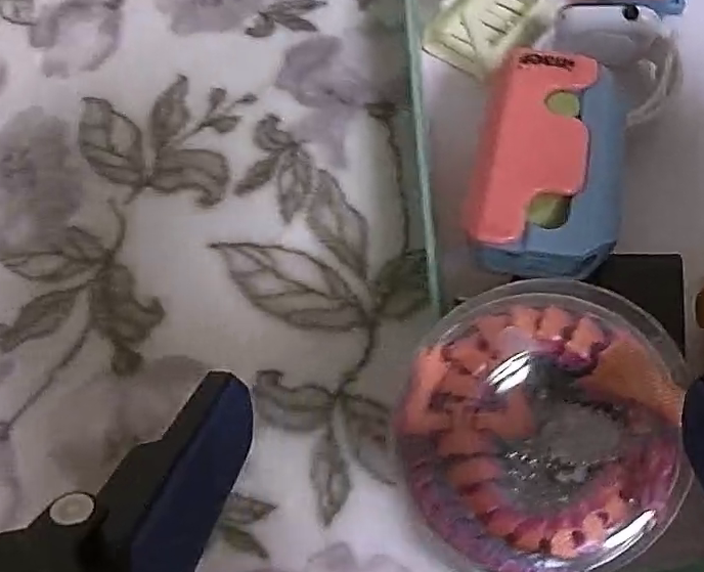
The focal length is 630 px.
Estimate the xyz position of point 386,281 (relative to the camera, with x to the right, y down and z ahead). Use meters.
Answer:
(0.011, -0.001, 0.208)

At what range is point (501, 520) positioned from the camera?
0.13 m

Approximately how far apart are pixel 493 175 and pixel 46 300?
0.567 ft

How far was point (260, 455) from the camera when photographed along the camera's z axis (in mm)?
196

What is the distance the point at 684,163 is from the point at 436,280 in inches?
4.28

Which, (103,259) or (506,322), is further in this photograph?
(103,259)

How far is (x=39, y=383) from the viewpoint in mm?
215

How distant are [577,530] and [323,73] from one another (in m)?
0.19

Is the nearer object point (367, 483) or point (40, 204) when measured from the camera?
point (367, 483)

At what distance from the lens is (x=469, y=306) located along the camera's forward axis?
14.1cm

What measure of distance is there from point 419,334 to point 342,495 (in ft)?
0.19

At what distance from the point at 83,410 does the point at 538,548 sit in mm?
159

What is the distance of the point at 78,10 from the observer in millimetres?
274

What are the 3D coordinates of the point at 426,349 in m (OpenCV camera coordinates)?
(0.017, 0.015, 0.143)

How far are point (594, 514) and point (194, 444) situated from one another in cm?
8.8

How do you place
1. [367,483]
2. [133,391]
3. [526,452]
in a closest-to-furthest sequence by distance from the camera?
[526,452] → [367,483] → [133,391]

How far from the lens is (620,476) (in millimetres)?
128

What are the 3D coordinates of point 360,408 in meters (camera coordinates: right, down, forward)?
(0.002, 0.039, 0.196)

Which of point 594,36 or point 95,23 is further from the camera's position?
point 95,23

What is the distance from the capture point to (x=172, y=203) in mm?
230

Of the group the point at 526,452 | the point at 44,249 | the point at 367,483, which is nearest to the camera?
the point at 526,452

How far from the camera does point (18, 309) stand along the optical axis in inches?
8.87

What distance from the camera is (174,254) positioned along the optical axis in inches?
8.77
